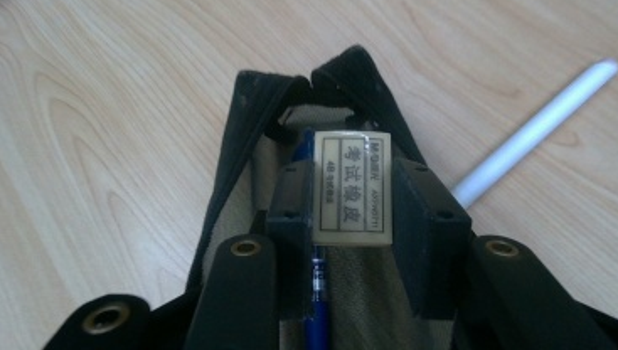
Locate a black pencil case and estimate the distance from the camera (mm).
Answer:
[234, 150], 144 mm

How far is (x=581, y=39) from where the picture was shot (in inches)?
8.74

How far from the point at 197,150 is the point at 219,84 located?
4.7 centimetres

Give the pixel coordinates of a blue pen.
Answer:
(317, 308)

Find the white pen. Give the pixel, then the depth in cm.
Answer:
(531,132), 19.5 cm

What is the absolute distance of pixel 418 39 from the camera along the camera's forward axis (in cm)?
23.5

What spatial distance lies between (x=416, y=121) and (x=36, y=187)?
237 millimetres

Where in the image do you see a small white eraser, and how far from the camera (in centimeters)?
(351,189), 10.5 centimeters

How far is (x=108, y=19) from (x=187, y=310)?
0.278 meters

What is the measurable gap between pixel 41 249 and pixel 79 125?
8.1cm

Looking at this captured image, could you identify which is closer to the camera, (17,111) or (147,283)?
(147,283)

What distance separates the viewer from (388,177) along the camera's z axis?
107 millimetres

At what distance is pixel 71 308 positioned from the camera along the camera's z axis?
0.201 metres

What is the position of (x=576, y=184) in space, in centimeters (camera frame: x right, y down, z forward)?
(14.4, 0.5, 19.3)

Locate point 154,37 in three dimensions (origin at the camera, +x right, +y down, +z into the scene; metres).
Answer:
(-0.110, -0.097, 0.260)

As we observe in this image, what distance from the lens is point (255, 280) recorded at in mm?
63

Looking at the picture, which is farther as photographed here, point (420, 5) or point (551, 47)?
point (420, 5)

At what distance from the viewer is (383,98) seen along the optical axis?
152mm

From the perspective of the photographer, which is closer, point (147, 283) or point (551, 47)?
point (147, 283)

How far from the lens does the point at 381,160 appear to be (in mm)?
109

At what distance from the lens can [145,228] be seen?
8.34 inches
